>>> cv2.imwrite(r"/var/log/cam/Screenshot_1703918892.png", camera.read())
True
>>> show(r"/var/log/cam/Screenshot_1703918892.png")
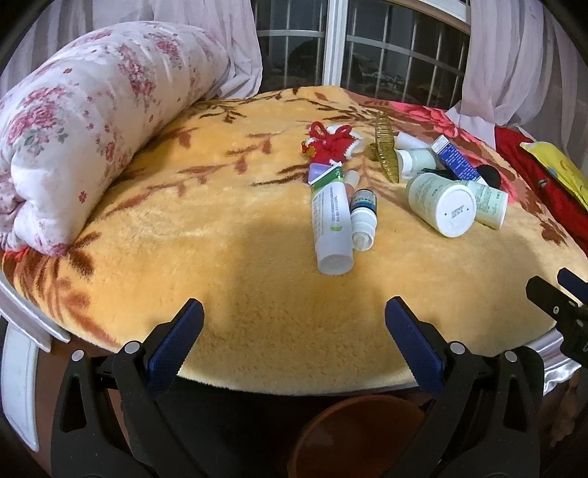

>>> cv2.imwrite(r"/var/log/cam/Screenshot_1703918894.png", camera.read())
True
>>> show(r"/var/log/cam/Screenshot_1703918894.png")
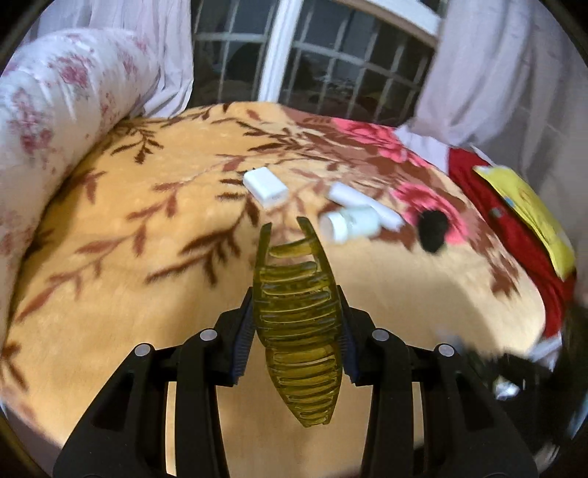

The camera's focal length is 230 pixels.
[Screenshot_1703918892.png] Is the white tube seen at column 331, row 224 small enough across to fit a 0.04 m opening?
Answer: yes
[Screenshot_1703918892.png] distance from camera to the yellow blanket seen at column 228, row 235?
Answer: ~0.154 m
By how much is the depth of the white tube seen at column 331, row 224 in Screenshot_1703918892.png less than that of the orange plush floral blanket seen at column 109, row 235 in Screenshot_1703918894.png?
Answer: 0.040 m
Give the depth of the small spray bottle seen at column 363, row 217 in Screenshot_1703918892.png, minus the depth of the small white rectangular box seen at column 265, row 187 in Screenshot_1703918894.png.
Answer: -0.114 m
